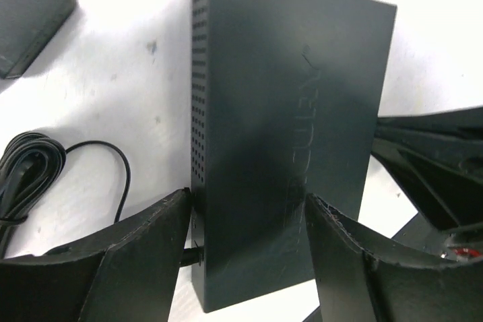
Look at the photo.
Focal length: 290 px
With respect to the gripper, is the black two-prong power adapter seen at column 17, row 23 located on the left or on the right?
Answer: left
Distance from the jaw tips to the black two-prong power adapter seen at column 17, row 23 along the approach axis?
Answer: 0.020 m
